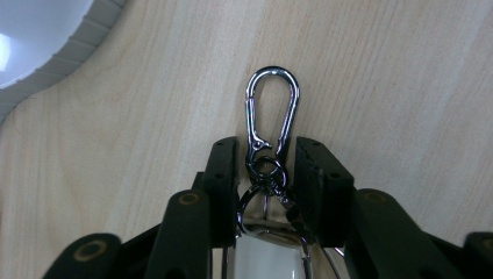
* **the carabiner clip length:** 44 millimetres
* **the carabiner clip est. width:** 18 millimetres
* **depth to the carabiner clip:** 102 millimetres
